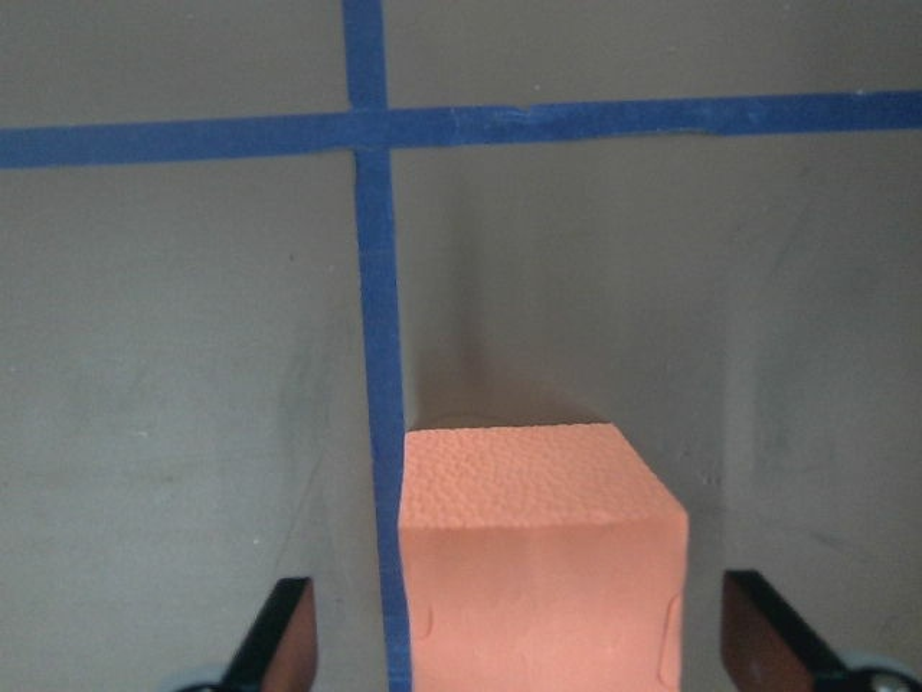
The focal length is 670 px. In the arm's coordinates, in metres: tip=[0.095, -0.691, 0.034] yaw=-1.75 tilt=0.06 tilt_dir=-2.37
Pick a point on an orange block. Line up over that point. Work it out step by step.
Orange block: pixel (542, 537)
Where the gripper would land: (513, 589)
Offset right in the picture ≈ 0.003 m
Offset up in the picture ≈ 0.022 m
Picture right, in the arm's axes = (cos(yaw), sin(yaw)) = (cos(-1.75), sin(-1.75)) = (-0.178, -0.984)
Picture up, in the arm's axes = (-sin(yaw), cos(yaw)) = (0.984, -0.178)
Move = offset right × picture right + offset up × picture up = 0.003 × (-0.178, -0.984) + 0.022 × (0.984, -0.178) = (0.021, -0.007) m
Goal = tip + move = (0.095, -0.691) + (0.021, -0.007) = (0.116, -0.698) m
Distance to move = √(0.021² + (-0.007)²) = 0.022 m
Lined up before moving (within 0.02 m)? 0.022 ≥ 0.02, so no
